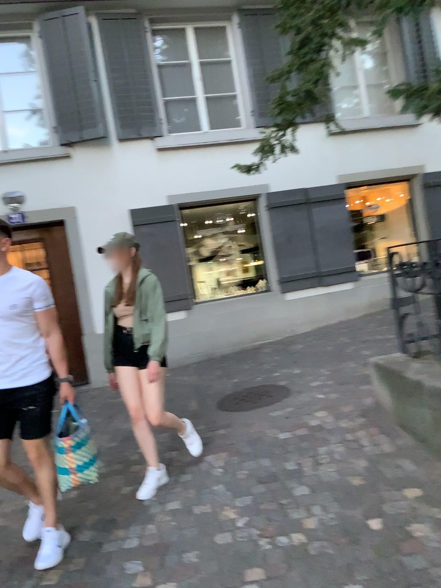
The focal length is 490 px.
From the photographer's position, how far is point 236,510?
269 cm

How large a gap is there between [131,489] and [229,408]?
4.68 ft

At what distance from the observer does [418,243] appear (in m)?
3.58

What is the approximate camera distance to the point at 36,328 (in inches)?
100

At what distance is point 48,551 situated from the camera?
2492 mm

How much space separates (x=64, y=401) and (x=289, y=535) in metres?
1.32

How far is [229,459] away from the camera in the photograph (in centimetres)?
333

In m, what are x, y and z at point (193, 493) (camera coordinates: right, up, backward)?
(-0.16, -1.24, -2.94)

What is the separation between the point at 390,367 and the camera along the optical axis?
11.5ft

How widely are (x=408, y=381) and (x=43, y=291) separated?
2.35 m

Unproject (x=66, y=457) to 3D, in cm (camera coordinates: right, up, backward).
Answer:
(-79, -88, -253)

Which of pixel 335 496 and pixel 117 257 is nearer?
pixel 335 496

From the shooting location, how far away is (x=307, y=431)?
3.54m

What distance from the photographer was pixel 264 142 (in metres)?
2.56

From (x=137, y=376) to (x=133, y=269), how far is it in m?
0.68

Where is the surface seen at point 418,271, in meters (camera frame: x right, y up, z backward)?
(1.36, 0.11, -3.35)

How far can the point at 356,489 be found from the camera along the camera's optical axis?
8.81ft

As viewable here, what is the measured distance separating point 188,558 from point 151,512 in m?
0.54

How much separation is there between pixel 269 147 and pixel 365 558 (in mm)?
2002
